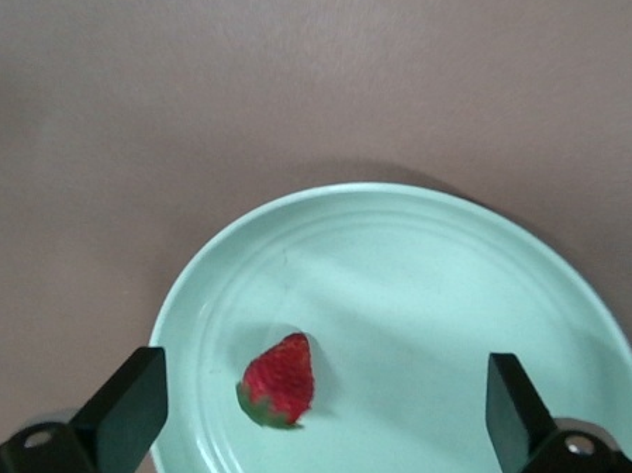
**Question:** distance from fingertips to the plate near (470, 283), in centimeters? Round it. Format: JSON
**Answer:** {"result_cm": 8}

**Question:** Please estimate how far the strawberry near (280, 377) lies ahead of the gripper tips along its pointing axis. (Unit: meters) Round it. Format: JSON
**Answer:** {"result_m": 0.06}

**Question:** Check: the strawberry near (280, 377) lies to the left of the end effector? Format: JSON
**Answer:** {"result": true}

